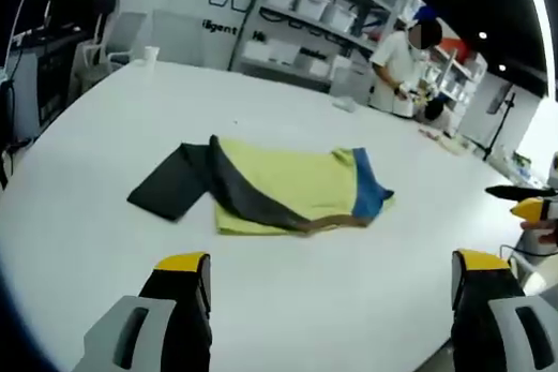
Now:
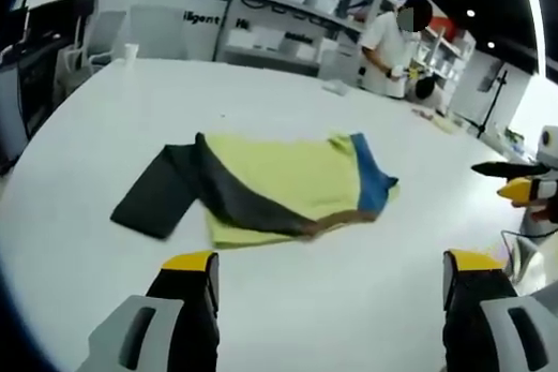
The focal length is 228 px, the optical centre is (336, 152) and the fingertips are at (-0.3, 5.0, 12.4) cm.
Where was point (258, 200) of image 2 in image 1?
[262, 199]
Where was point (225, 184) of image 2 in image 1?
[233, 182]
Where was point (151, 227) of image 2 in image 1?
[164, 210]
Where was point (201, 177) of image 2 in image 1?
[213, 174]
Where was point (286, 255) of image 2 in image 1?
[284, 247]
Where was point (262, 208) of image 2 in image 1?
[265, 205]
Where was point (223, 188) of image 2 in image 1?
[231, 184]
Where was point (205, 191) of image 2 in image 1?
[215, 185]
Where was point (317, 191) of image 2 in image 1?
[317, 196]
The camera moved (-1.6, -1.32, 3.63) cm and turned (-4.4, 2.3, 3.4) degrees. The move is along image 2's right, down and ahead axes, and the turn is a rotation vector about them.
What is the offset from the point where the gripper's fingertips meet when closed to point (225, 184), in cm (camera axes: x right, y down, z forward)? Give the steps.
In image 1: (233, 182)
Lens distortion: small
With the camera's turn undone = (233, 182) rotated by (4.4, -2.3, -3.4) degrees = (224, 171)
Parallax in y = 171 − 184 = -13 px
Pixels from centre = 171 − 152 = 19 px
Depth = (focal length × move down − pixels from centre × move ahead) / parallax = (228 × (-1.32) − 19 × 3.63) / (-13) = (-300.96 − 68.97) / (-13) = -369.93 / (-13) = 28.5 cm
Right of the camera ≈ -15.3 cm
Down from the camera ≈ 4.5 cm
From the fingertips = (right, down, depth) − fingertips = (-15.3, 4.5, 28.5) − (-0.3, 5.0, 12.4) = (-15.0, -0.5, 16.1) cm
If I closed now, would that point be between the fingertips? no
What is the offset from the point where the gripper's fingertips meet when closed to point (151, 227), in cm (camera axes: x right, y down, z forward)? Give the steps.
In image 1: (164, 210)
Lens distortion: too large to triangulate
Depth by eye ≈ 18.2 cm
Right of the camera ≈ -20.7 cm
Down from the camera ≈ 8.5 cm
From the fingertips = (right, down, depth) − fingertips = (-20.7, 8.5, 18.2) − (-0.3, 5.0, 12.4) = (-20.4, 3.5, 5.8) cm
If I closed now, would that point be between the fingertips? no
